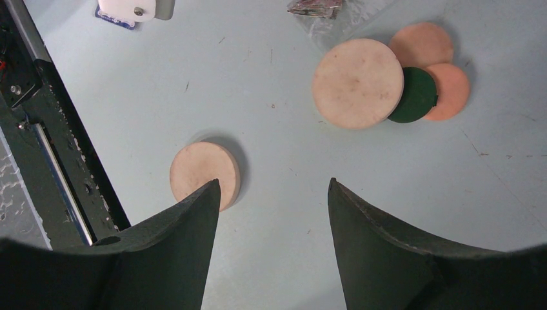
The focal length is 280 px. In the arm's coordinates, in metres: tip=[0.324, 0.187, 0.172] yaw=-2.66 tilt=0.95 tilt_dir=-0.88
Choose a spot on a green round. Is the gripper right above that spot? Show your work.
Green round: pixel (418, 98)
Spot straight below the gripper: (313, 174)
Gap right in the image ≈ 0.101 m
Gap up in the image ≈ 0.072 m
Image right, in the arm's axes = (cos(yaw), sin(yaw)) = (cos(-2.66), sin(-2.66)) = (-0.886, -0.463)
Image up, in the arm's axes = (-sin(yaw), cos(yaw)) = (0.463, -0.886)
Move = gap right × image right + gap up × image up = 0.101 × (-0.886, -0.463) + 0.072 × (0.463, -0.886) = (-0.056, -0.111) m
New position = tip + move = (0.324, 0.187) + (-0.056, -0.111) = (0.268, 0.076) m
Length of the move = √((-0.056)² + (-0.111)²) = 0.124 m
Lined up (within 0.02 m)? 0.124 ≥ 0.02, so no
